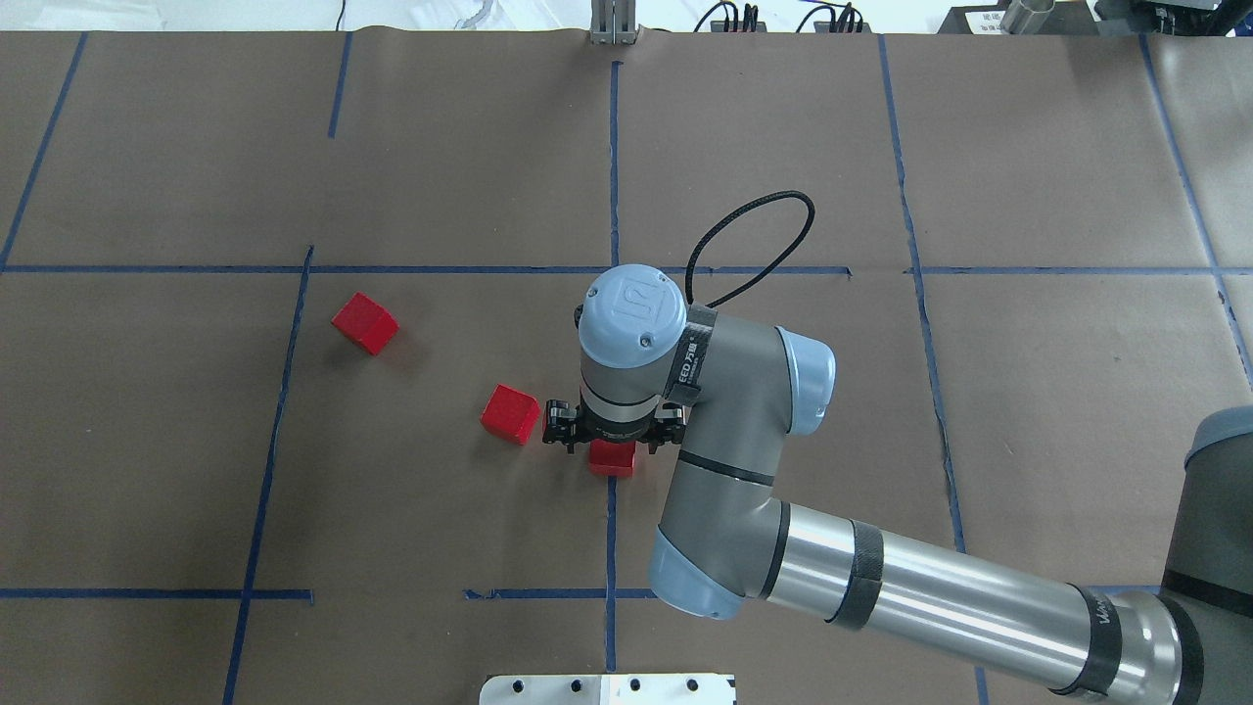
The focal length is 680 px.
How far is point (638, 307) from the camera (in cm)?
48.8
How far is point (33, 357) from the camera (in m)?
0.847
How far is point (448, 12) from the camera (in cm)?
119.4
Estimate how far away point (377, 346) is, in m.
0.848
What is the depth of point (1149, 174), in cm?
95.8
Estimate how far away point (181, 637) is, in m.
0.734
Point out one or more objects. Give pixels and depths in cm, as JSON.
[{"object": "aluminium frame post", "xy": [611, 22], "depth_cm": 99.2}]
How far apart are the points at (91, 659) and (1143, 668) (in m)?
0.960
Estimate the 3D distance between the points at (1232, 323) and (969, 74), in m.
0.483
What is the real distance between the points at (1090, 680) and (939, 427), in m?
0.389
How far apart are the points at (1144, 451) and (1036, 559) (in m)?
0.202
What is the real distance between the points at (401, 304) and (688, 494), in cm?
53.1
